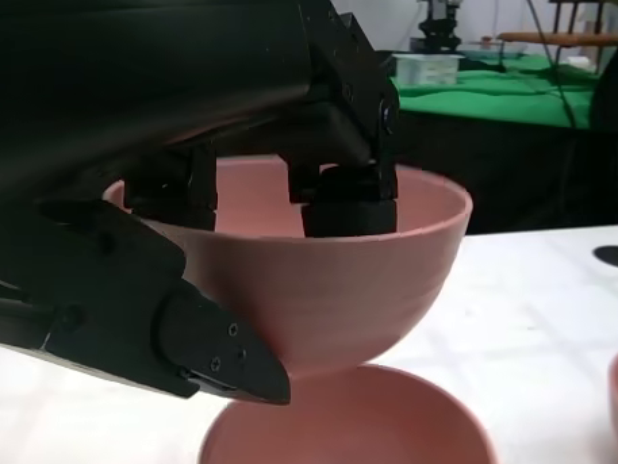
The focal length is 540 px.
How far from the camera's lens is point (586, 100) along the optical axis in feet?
3.063

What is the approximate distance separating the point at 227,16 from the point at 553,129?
37.14 inches

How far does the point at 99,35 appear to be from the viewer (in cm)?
6.3

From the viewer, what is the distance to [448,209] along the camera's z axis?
18.2cm

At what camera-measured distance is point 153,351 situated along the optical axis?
0.101m

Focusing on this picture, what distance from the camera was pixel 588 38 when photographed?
1020 millimetres

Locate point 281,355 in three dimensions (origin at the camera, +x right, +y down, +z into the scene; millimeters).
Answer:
(-7, 32, 138)

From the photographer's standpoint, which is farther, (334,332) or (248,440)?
(248,440)

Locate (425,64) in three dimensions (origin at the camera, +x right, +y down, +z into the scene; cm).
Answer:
(21.7, -31.2, 99.3)

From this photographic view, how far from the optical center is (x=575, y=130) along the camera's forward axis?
2.984 feet

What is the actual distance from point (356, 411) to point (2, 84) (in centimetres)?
24.3

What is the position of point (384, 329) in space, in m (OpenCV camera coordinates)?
(0.020, 0.026, 0.143)

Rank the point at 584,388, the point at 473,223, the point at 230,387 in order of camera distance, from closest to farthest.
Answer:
the point at 230,387 → the point at 584,388 → the point at 473,223

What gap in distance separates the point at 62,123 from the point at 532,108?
94.9 centimetres

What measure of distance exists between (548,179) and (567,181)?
3.8cm

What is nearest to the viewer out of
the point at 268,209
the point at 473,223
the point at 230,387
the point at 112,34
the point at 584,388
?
the point at 112,34

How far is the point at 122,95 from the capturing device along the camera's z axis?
66 millimetres

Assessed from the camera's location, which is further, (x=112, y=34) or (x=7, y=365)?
(x=7, y=365)

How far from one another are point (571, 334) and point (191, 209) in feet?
1.168

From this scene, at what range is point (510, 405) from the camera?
0.329 meters

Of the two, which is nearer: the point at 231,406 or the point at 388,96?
the point at 388,96

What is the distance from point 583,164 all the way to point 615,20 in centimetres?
54.0

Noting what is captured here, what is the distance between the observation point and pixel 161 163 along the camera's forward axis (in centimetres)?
14.3
